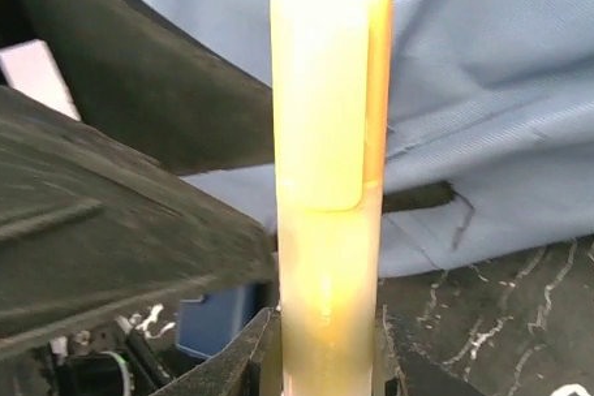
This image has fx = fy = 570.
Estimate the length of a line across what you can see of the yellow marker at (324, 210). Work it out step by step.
Real size: about 2.3 cm
Endpoints: (278, 210), (381, 210)
Apparent size = 381 - 278 = 103 px
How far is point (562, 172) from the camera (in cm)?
24.3
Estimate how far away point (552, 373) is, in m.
0.308
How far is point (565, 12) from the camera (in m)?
0.194
